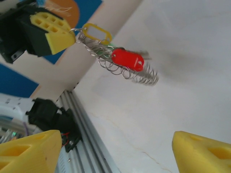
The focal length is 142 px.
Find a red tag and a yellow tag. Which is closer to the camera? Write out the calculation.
Red tag: pixel (127, 59), depth ≈ 20.3 cm
Yellow tag: pixel (96, 32), depth ≈ 77.3 cm
Depths: 20.3 < 77.3
Closer to the camera: red tag
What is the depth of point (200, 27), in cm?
34.4
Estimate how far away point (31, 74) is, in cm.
68.4
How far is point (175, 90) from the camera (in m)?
0.298
